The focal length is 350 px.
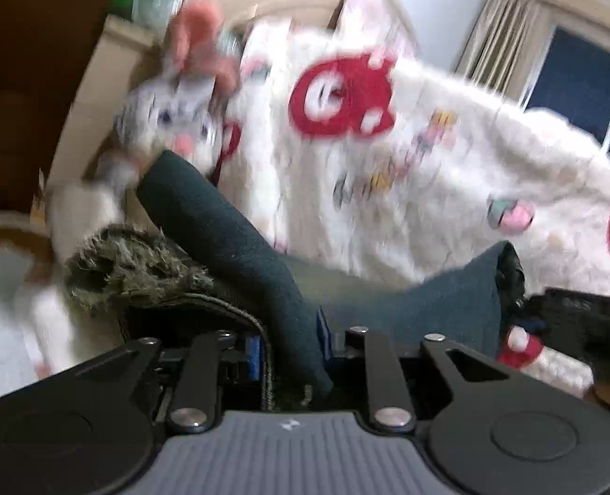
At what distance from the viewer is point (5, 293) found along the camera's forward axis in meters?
0.302

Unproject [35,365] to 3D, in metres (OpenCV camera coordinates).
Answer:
(-0.288, 0.131, 0.277)

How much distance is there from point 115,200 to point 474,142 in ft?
1.848

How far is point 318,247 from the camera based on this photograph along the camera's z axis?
1.967 feet

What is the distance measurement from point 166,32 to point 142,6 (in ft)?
0.259

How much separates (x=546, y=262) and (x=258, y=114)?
1.958ft

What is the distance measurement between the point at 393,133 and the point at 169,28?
1.552ft

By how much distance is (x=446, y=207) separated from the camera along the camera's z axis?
505 mm

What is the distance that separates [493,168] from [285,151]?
386 mm

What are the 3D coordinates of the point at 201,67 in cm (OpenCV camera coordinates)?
(-18.4, -32.6, 55.2)

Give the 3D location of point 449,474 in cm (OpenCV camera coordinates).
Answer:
(2.5, 3.8, 4.5)

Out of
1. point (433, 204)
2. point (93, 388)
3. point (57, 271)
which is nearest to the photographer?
point (93, 388)

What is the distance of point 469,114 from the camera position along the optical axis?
1.732ft

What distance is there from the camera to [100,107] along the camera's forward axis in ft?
1.812

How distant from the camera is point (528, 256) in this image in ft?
1.374

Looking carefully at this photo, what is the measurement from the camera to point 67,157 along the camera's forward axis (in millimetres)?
545

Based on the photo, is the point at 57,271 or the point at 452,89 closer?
the point at 57,271

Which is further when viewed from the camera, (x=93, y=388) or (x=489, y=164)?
(x=489, y=164)

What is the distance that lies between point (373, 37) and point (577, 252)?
4.012ft

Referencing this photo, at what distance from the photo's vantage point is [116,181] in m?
0.476

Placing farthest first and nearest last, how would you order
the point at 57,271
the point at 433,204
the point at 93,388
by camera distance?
the point at 433,204
the point at 57,271
the point at 93,388

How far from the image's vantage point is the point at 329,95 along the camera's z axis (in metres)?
0.662

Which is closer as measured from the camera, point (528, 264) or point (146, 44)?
point (528, 264)
